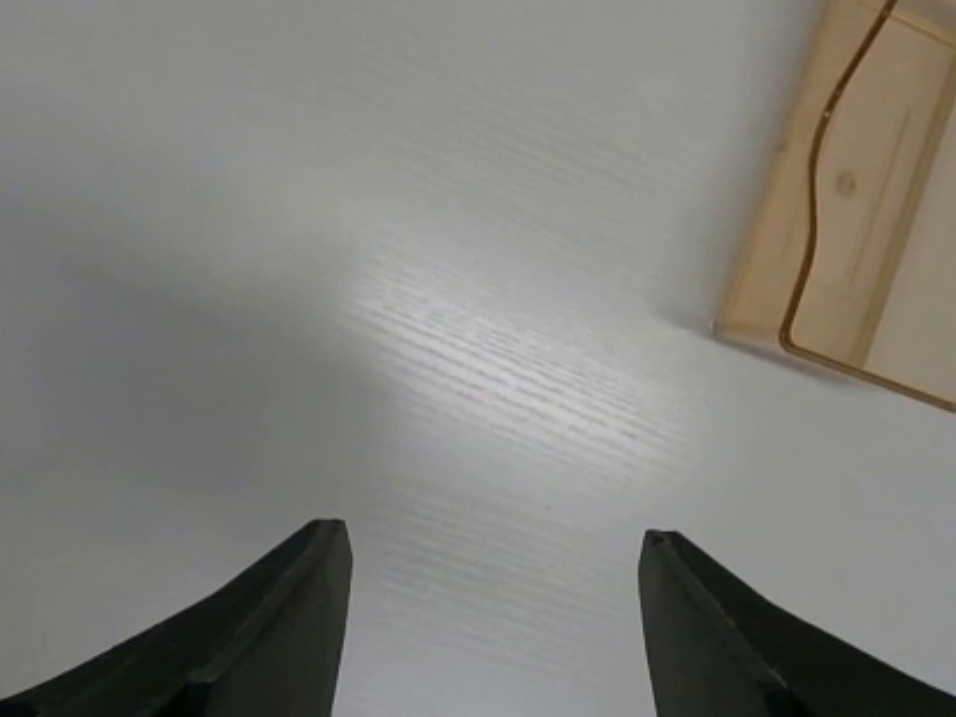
which way would the translucent amber plastic box at pixel column 906, row 149 have to go, left or right, to be in the middle of the frame horizontally?
A) right
B) left
Answer: B
Is it true that advancing the gripper 20cm would make its fingertips overshoot the translucent amber plastic box at pixel column 906, row 149?
A) Yes
B) No
Answer: B
